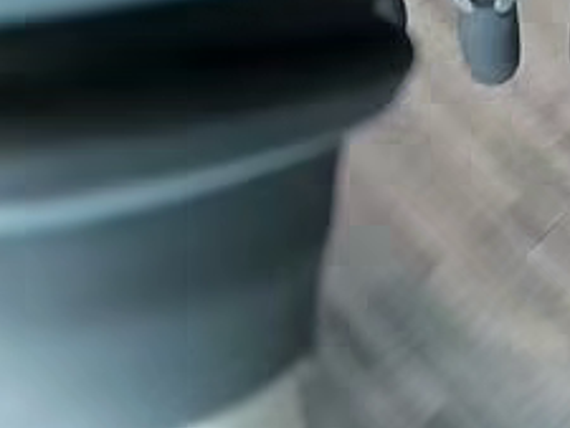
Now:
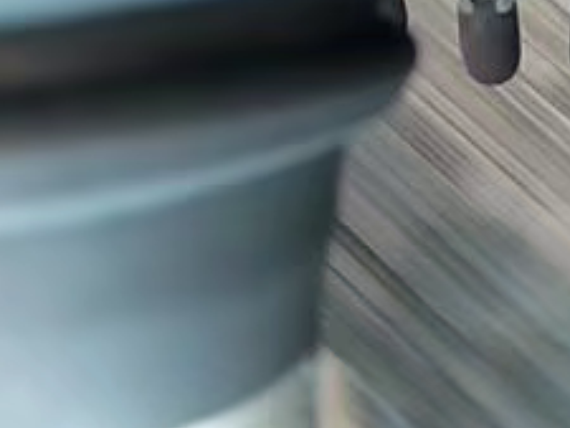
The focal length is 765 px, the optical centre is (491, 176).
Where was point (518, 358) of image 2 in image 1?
out of view
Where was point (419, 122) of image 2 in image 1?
[380, 208]
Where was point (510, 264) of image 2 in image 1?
[448, 349]
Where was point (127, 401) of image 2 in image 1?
on the gripper
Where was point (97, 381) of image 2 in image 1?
on the gripper
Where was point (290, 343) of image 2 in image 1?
on the gripper
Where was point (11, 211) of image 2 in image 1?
on the gripper
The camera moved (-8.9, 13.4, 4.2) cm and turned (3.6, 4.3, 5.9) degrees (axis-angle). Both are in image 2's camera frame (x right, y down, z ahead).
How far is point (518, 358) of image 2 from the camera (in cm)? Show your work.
Match in image 1: out of view, so can't triangulate
Depth ≈ 64.6 cm
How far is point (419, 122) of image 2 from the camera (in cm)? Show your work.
Match in image 1: (380, 208)
Lens distortion: small
With the camera's turn undone = (380, 208) rotated by (-3.6, -4.3, -5.9) degrees = (326, 272)
Parallax in y = 272 - 122 = 150 px
Pixels from centre = 272 - 176 = 96 px
Depth = (focal length * move down - pixels from centre * move ahead) / parallax = (765 * 13.4 - 96 * 4.2) / 150 = (10251 - 403.2) / 150 = 9847.8 / 150 = 65.7 cm
